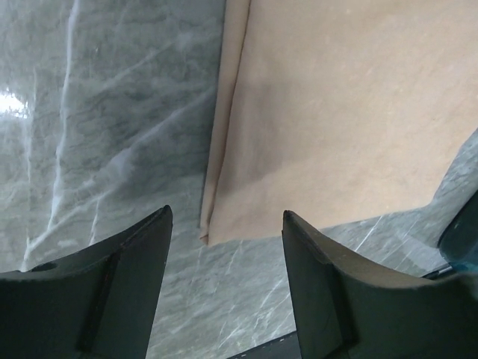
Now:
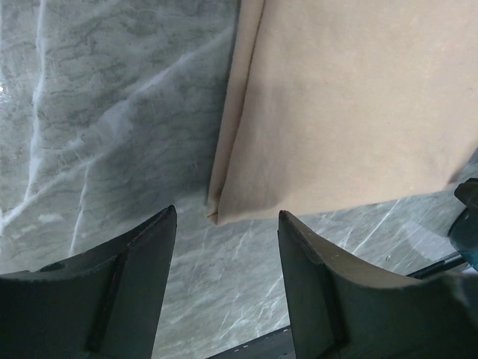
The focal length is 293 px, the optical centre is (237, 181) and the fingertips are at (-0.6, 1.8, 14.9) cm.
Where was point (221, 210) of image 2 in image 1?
[212, 231]
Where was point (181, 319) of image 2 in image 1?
[181, 329]
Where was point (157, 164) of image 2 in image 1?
[155, 196]
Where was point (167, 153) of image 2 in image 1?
[164, 187]
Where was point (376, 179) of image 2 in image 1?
[352, 200]
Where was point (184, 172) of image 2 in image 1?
[178, 201]
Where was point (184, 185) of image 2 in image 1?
[179, 212]
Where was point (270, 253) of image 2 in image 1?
[261, 267]
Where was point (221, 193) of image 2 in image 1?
[211, 215]
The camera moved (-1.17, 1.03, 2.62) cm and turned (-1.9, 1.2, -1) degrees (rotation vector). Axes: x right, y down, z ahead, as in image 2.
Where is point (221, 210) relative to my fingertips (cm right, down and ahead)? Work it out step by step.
Match in image 1: (212, 231)
Lens distortion: small
Corrected for the turn = (212, 231) rotated by (1.9, -1.2, 1) degrees = (205, 221)
Parallax in x = 205 − 221 = -16 px
Pixels from centre = 205 − 237 = -32 px
Depth = (focal length × move right − pixels from centre × move ahead) ÷ parallax = (293 × (-1.17) − (-32) × 2.62) ÷ (-16) = (-342.81 − (-83.84)) ÷ (-16) = -258.97 ÷ (-16) = 16.2 cm
Right of the camera = (x − centre x) × depth ÷ focal length = (221 − 237) × 16.2 ÷ 293 = -0.9 cm
Down from the camera = (y − centre y) × depth ÷ focal length = (210 − 181) × 16.2 ÷ 293 = 1.6 cm
From the fingertips = (right, down, depth) − fingertips = (-0.9, 1.6, 16.2) − (-0.6, 1.8, 14.9) = (-0.3, -0.2, 1.3) cm
Between the fingers? maybe
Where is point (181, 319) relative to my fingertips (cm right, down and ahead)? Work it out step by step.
Match in image 1: (181, 329)
Lens distortion: small
Corrected for the turn = (181, 329) rotated by (1.9, -1.2, 1) degrees = (173, 317)
Parallax in x = 173 − 181 = -8 px, too small to triangulate
Estimated depth ≈ 23.0 cm
Right of the camera = (x − centre x) × depth ÷ focal length = (181 − 237) × 23.0 ÷ 293 = -4.4 cm
Down from the camera = (y − centre y) × depth ÷ focal length = (319 − 181) × 23.0 ÷ 293 = 10.8 cm
From the fingertips = (right, down, depth) − fingertips = (-4.4, 10.8, 23.0) − (-0.6, 1.8, 14.9) = (-3.8, 9.0, 8.1) cm
Between the fingers? no
